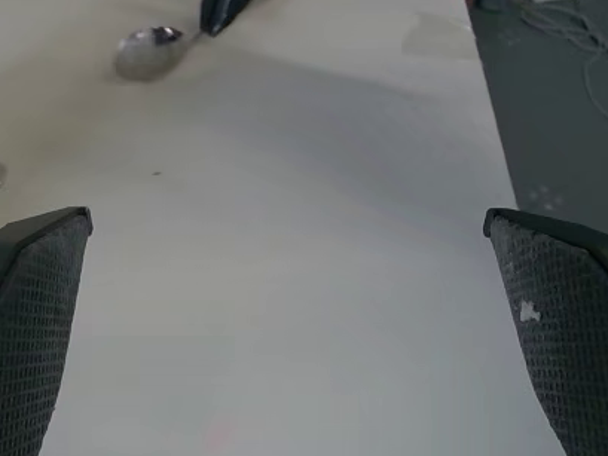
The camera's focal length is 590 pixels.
> Depth order question: does pixel (24, 440) come after pixel (347, 110) going away from the camera? Return a boolean.
false
> Which sits closer to the camera, pixel (298, 12) or pixel (18, 326), in this frame?
pixel (18, 326)
> What's the camera depth reading for the spoon at (150, 49)? (in inches)
14.1
> Let me check the distance from pixel (24, 440) to the spoon at (150, 49). (in inches)
12.8
> Can you tell how far pixel (301, 55) is from the camera? (in inches)
15.2
> How much distance separates the camera from pixel (179, 49)? (in inches)
14.4
> Work out how far pixel (607, 409) is from the camera's viewpoint. (in inches)
3.1
